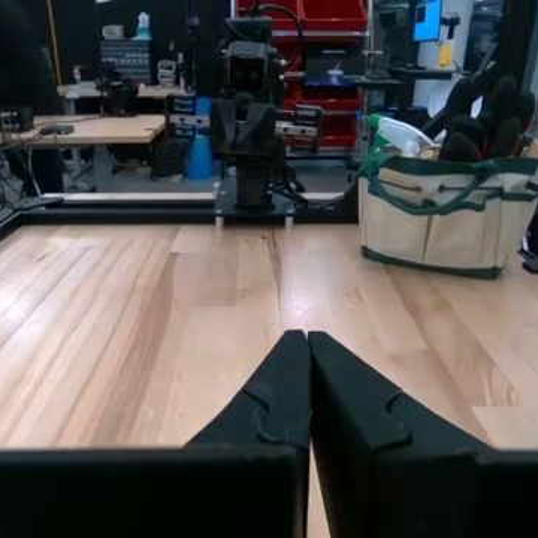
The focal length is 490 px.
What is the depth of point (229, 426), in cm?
6.5
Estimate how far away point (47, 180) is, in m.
2.34
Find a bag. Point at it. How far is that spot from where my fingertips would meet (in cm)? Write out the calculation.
Where the fingertips would meet: pixel (308, 357), depth ≈ 11.0 cm
Bag: pixel (447, 211), depth ≈ 53.5 cm
Ahead = object depth − fingertip depth = 53.5 − 11.0 = 42.5 cm
Right of the fingertips ≈ 19.3 cm
Down from the fingertips ≈ -8.8 cm
Distance = √(ahead² + right² + down²) = √(42.5² + 19.3² + (-8.8)²) = 47.5 cm
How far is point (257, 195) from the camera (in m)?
0.74
